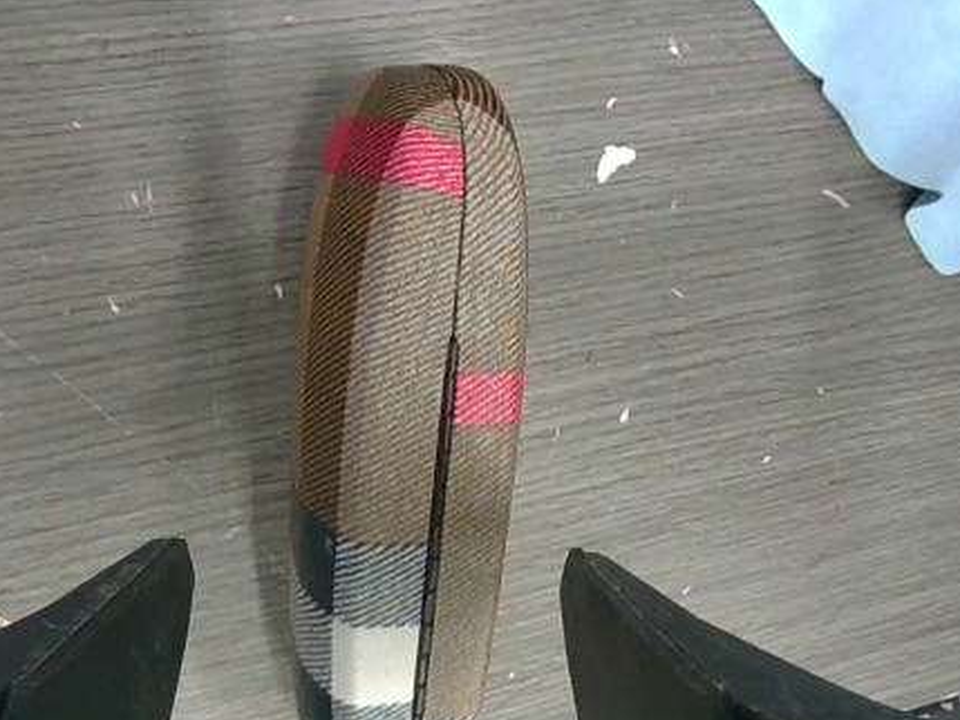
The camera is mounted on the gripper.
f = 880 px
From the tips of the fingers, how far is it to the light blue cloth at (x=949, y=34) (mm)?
198
